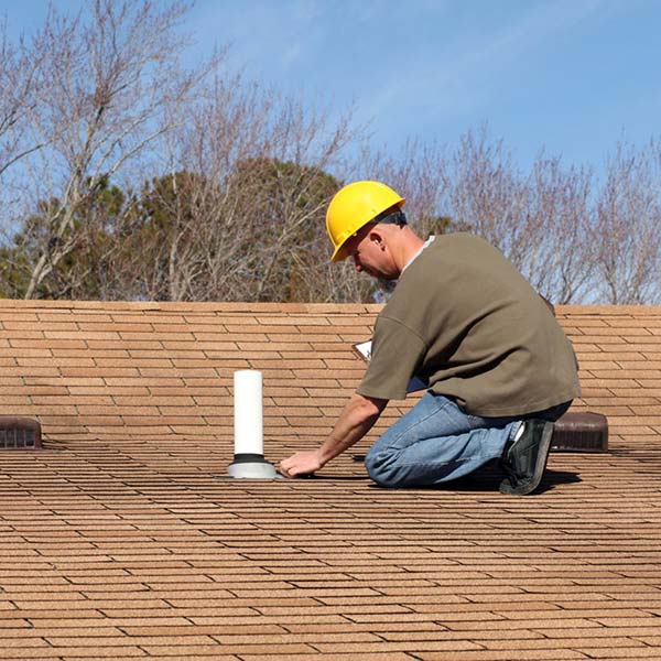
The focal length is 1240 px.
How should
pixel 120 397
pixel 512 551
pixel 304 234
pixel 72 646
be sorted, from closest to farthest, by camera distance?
pixel 72 646
pixel 512 551
pixel 120 397
pixel 304 234

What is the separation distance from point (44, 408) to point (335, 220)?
3055mm

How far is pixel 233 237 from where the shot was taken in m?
29.5

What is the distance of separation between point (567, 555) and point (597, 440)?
2953mm

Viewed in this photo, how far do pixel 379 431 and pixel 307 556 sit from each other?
3.77m

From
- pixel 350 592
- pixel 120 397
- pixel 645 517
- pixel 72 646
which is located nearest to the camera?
pixel 72 646

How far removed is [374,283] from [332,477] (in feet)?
81.8

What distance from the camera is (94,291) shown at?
28.9 metres

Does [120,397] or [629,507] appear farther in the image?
[120,397]

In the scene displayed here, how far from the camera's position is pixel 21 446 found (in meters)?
6.29

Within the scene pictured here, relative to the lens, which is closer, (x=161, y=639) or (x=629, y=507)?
(x=161, y=639)

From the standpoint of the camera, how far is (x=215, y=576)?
130 inches

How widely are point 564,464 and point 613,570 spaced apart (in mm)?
2501

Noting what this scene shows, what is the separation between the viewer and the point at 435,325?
186 inches

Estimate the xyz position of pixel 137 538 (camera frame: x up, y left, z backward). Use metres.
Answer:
(-0.64, 0.60, -3.82)

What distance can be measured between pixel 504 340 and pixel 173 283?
982 inches

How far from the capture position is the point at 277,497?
4715 mm

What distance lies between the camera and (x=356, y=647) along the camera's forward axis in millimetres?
2635

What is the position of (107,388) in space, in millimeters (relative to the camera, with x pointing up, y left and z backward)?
(-353, 1362, -7551)

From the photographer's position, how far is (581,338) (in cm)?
881

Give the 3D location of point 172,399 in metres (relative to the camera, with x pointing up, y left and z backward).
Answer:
(-0.42, 0.96, -7.49)

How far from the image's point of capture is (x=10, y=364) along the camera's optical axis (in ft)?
25.3

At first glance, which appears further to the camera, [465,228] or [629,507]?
[465,228]
